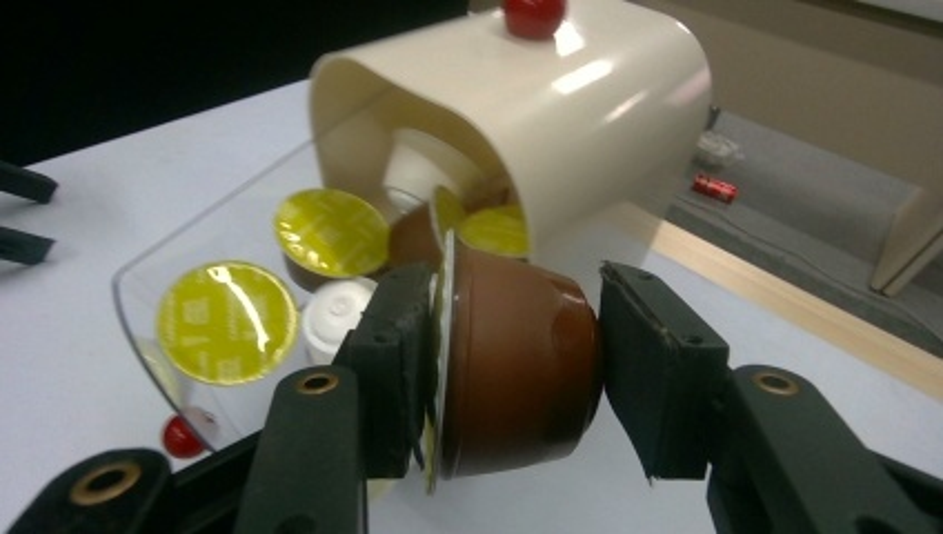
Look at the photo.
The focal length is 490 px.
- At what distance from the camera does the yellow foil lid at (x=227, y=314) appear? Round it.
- 7 inches.
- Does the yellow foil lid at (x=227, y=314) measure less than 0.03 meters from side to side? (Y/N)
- N.
